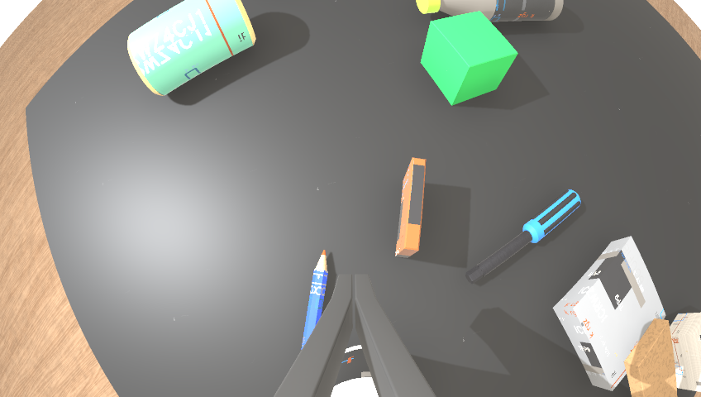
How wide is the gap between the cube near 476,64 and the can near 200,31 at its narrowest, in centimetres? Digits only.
15.4

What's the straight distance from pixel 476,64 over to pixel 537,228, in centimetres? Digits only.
13.1

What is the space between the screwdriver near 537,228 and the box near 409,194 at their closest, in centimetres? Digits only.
4.3

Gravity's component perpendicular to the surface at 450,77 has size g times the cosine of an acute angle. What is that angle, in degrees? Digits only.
90

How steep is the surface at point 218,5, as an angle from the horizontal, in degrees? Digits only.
31

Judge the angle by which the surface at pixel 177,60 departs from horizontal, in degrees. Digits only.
74

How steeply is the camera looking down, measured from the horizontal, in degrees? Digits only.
73

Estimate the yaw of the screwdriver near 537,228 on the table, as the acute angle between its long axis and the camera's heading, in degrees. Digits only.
65

